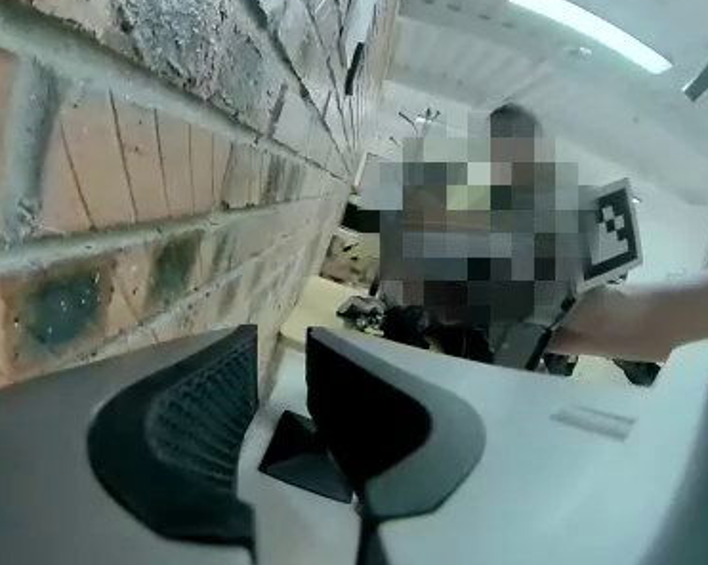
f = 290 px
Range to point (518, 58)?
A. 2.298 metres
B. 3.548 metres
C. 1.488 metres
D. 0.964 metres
A.
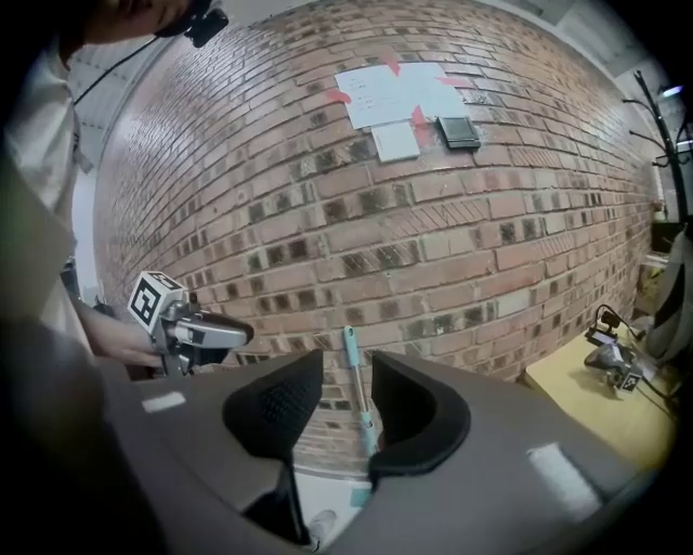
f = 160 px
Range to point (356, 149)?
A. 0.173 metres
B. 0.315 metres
B.
